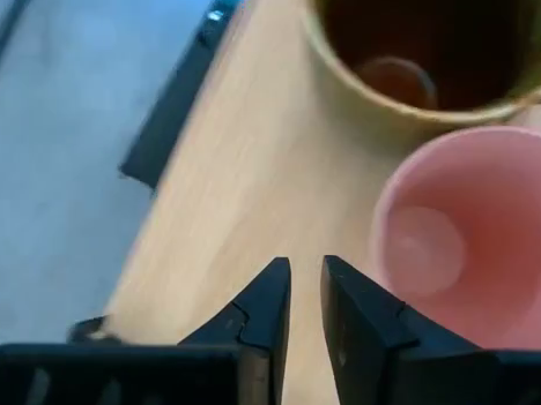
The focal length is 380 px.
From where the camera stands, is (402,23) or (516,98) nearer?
(516,98)

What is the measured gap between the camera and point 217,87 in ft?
0.837

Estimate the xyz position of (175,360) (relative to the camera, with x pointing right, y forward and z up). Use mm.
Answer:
(-9, 34, -14)

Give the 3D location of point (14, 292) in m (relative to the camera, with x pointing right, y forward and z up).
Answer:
(-0.886, 1.283, -0.312)

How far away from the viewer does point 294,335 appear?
222 mm

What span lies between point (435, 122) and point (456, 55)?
0.106m

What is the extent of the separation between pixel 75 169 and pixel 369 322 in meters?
1.440

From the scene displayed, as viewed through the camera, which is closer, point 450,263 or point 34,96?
point 450,263

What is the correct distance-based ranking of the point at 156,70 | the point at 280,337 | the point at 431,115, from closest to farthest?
the point at 280,337 → the point at 431,115 → the point at 156,70

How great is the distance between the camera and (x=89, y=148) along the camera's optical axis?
131.9 cm

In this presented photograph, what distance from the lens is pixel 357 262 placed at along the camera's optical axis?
22.5 cm

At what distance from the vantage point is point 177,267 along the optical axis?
0.786 ft

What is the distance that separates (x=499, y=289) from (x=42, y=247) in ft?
4.730

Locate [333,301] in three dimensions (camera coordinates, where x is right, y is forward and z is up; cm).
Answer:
(1.5, 8.8, -2.3)

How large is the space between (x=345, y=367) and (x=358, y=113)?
95 millimetres

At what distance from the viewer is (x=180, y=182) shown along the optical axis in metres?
0.248

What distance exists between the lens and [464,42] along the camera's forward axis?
19.5 cm

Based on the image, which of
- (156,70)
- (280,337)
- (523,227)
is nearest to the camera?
(280,337)

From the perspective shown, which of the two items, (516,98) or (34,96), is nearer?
(516,98)

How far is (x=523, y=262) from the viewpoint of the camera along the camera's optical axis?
160mm

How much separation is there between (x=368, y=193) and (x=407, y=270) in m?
0.051

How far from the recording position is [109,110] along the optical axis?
1329mm

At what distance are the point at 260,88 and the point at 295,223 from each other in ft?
0.307
